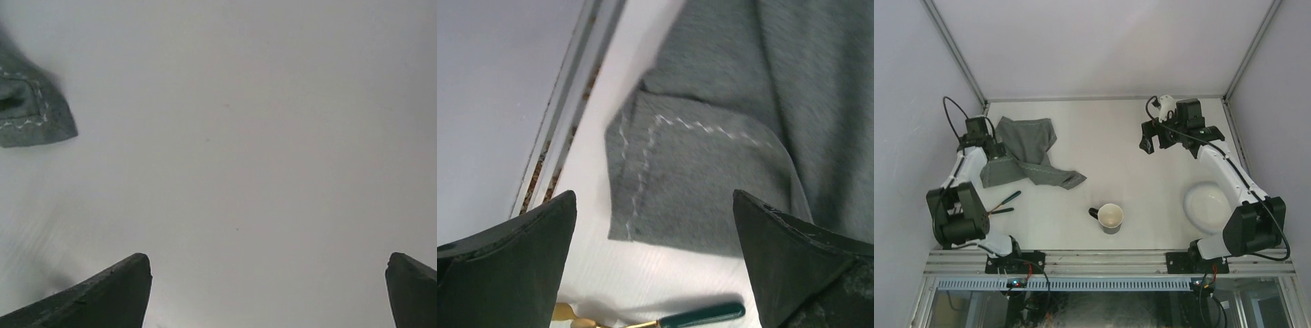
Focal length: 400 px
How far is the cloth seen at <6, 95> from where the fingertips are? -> 336 millimetres
